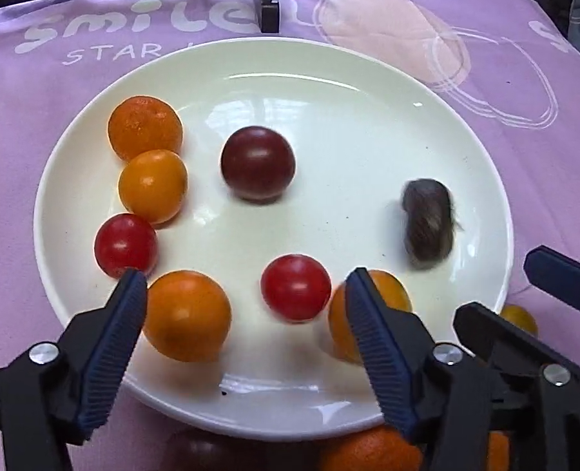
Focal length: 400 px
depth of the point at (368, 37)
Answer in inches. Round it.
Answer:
13
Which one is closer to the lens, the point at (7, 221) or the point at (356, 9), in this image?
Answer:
point at (7, 221)
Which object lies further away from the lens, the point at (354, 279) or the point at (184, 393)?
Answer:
point at (184, 393)
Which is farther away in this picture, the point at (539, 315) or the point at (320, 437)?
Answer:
point at (539, 315)
